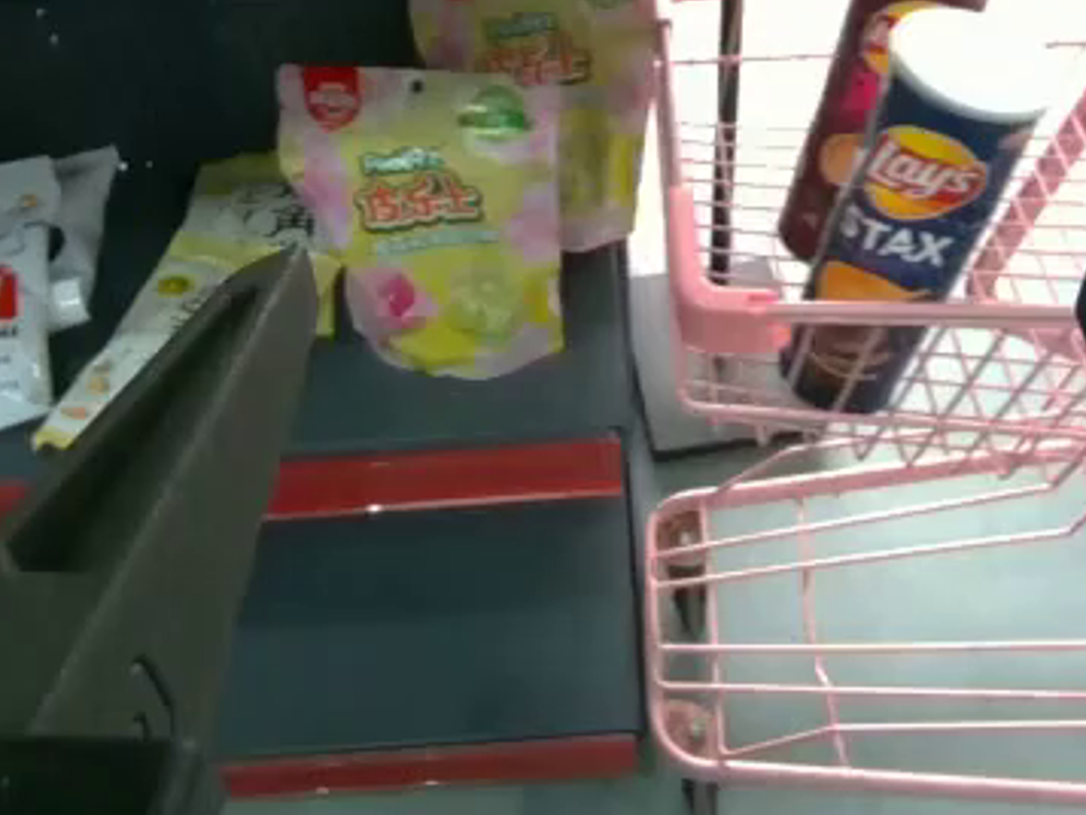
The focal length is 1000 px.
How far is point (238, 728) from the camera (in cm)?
92.3
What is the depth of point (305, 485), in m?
0.646
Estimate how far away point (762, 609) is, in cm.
111.3
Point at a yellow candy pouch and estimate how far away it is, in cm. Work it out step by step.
Position in the image: (421, 165)
Opposite edges: (319, 224), (559, 221)
Apparent size = √((559 - 319)² + (224 - 221)²) = 240 px
Actual size ≈ 14.8 cm
Distance from the camera = focal length · actual size / apparent size = 1000 · 14.8 / 240 = 61.7 cm
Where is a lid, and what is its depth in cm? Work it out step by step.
Position in the image: (968, 59)
Opposite edges: (889, 43), (1054, 85)
Apparent size = √((1054 - 889)² + (85 - 43)²) = 170 px
Actual size ≈ 6.6 cm
Distance from the camera = focal length · actual size / apparent size = 1000 · 6.6 / 170 = 38.8 cm
